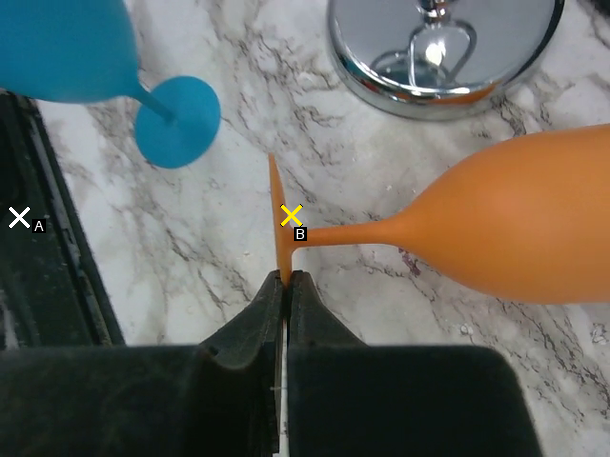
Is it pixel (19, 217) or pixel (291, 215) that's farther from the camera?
pixel (19, 217)

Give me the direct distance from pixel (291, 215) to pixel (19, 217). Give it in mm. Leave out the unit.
240

